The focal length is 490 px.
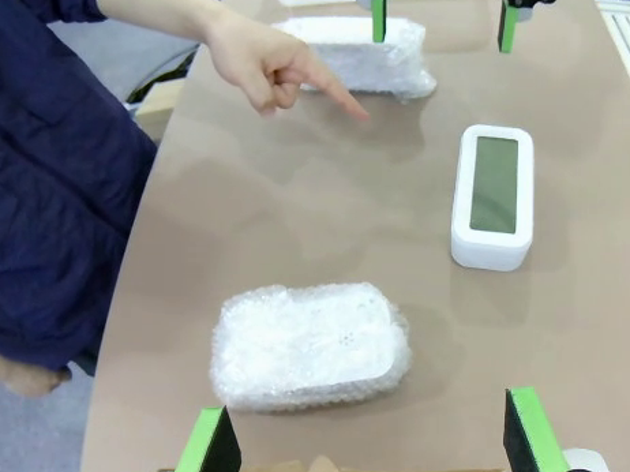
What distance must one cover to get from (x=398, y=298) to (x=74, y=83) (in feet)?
1.573

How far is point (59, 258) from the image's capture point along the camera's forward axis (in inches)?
21.53

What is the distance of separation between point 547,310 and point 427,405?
0.451 ft

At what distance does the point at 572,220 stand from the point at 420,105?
0.217 meters

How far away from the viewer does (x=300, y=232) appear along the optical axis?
497mm

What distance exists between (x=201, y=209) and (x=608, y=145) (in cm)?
45.8

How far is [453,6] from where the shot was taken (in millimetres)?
640

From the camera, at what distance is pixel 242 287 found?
48.0 cm

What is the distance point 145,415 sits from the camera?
433 millimetres

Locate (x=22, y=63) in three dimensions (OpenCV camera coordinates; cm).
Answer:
(-34.5, -20.5, 48.7)

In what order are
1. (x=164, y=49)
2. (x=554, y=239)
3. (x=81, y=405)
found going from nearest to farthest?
(x=554, y=239), (x=81, y=405), (x=164, y=49)

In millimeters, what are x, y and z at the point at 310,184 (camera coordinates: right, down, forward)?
(-5, -54, 525)

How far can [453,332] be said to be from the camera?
411 millimetres

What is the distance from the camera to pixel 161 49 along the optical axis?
223.3cm

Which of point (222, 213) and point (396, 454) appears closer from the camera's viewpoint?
point (396, 454)

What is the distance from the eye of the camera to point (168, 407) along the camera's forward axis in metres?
0.433

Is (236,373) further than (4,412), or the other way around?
(4,412)

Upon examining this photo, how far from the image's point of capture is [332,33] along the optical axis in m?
0.531

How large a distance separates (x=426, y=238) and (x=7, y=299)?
49.0cm

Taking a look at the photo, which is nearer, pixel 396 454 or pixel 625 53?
pixel 396 454

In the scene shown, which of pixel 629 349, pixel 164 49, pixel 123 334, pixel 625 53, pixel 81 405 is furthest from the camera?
pixel 164 49

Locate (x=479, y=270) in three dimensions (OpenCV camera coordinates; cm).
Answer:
(15.0, 3.1, 43.6)

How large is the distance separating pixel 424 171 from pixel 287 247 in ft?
0.532
